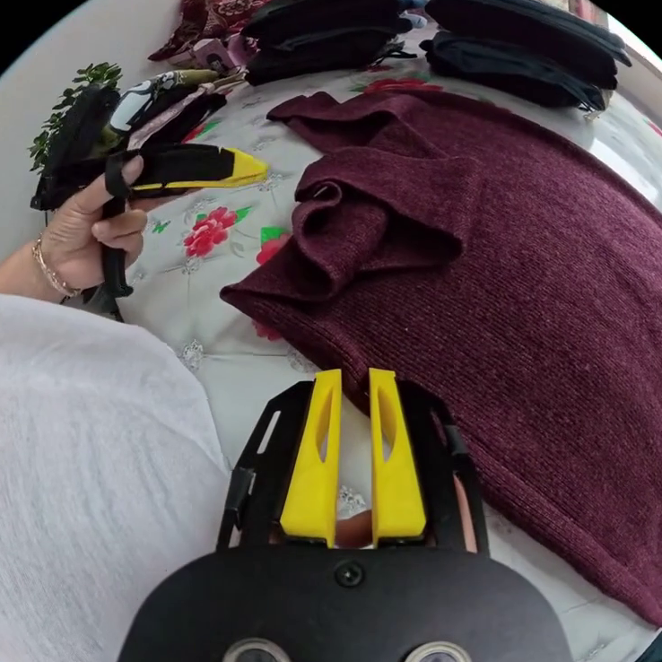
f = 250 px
The photo places pixel (168, 222) at a depth of 0.34 metres.
The estimated depth of pixel (451, 374) from the camera is 0.15 metres.
Checking pixel (512, 329) against pixel (478, 207), the one with less depth is pixel (512, 329).
Pixel (261, 483) sits 0.06 metres from the camera.
Pixel (285, 483) lies at roughly 0.06 metres from the camera.
The distance of pixel (451, 374) from pixel (512, 329) is about 0.06 metres.
Measured from the camera, pixel (547, 458) is 0.12 metres away.
